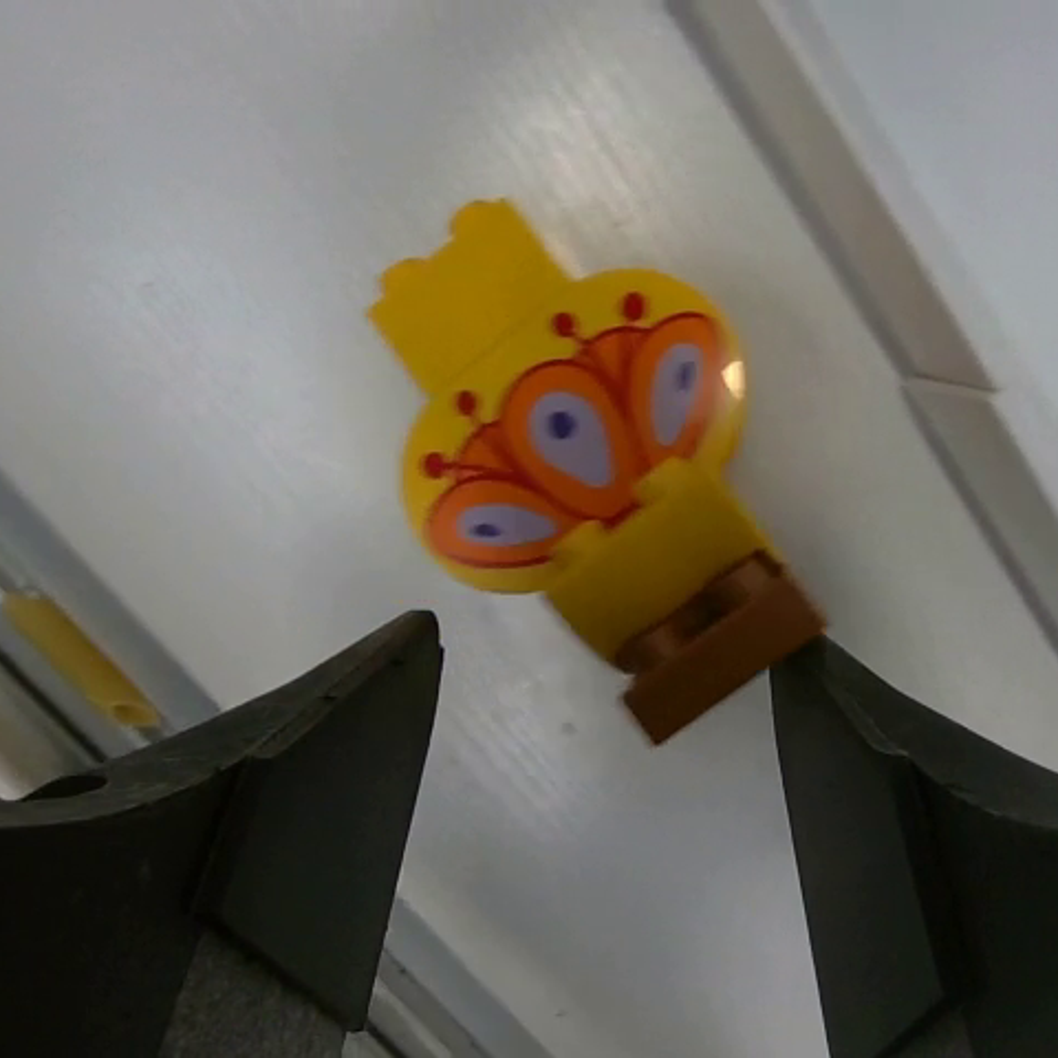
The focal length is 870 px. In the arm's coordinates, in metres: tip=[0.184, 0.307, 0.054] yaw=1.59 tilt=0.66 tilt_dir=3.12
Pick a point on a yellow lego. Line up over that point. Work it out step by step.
Yellow lego: at (574, 439)
Spot straight below the gripper: (600, 633)
Gap right in the image ~ -0.003 m
Gap up in the image ~ 0.033 m
Image right, in the arm's axes = (cos(yaw), sin(yaw)) = (cos(1.59), sin(1.59)) = (-0.019, 1.000)
Image up, in the arm's axes = (-sin(yaw), cos(yaw)) = (-1.000, -0.019)
Move = gap right * image right + gap up * image up = -0.003 * (-0.019, 1.000) + 0.033 * (-1.000, -0.019) = (-0.033, -0.004) m
Goal = tip + move = (0.184, 0.307) + (-0.033, -0.004) = (0.151, 0.303) m
Distance to move = sqrt((-0.033)**2 + (-0.004)**2) = 0.033 m
Lined up already (within 0.02 m)? 0.033 >= 0.02, so no
